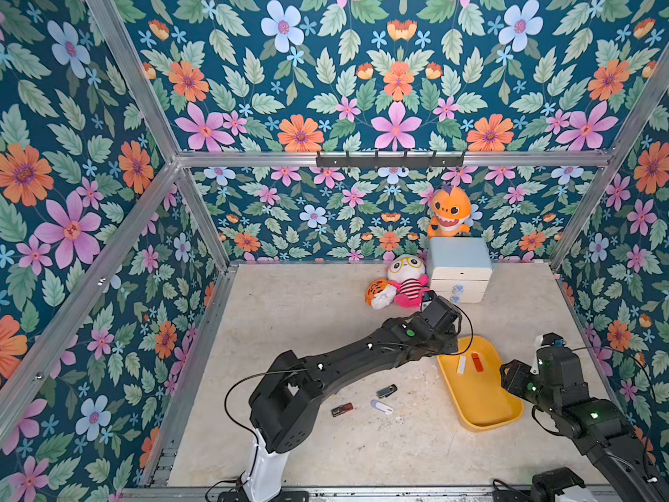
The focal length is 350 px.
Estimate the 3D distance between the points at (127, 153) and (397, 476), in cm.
97.3
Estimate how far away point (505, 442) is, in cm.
85.0
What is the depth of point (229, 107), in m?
0.860
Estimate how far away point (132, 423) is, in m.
0.825
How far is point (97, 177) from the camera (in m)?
0.717
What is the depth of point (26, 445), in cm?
57.3
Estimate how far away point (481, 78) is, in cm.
80.8
